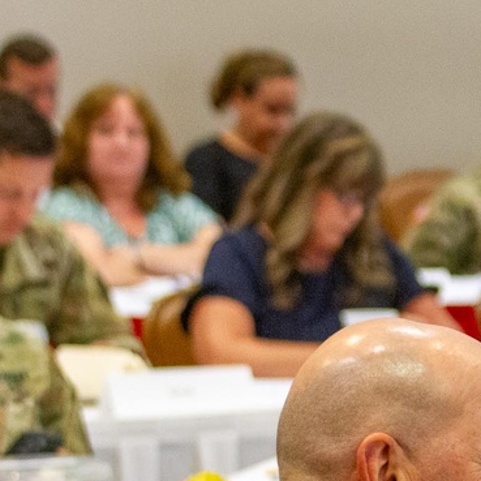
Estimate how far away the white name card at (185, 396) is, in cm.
795.4
